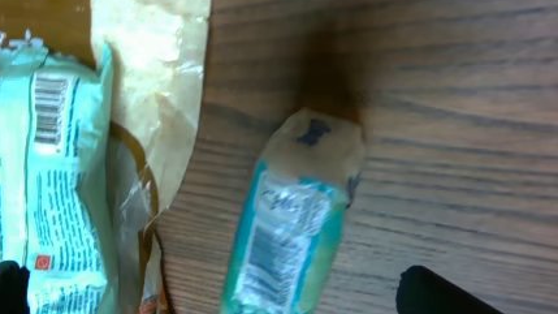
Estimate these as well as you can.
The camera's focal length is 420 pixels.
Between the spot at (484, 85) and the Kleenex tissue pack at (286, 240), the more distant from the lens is the spot at (484, 85).
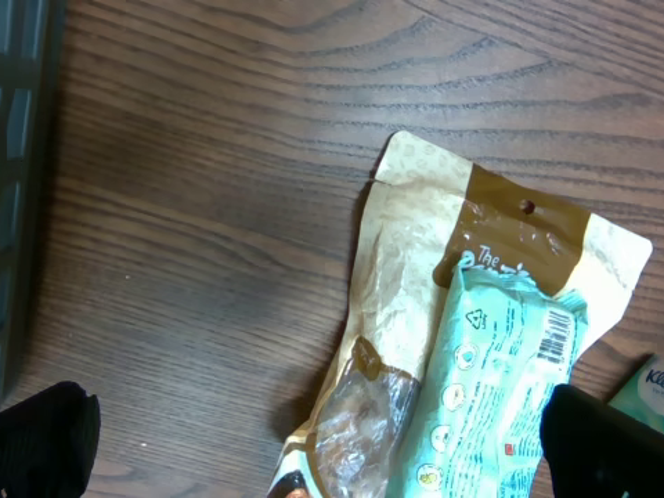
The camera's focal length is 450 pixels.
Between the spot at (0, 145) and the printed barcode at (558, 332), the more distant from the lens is the printed barcode at (558, 332).
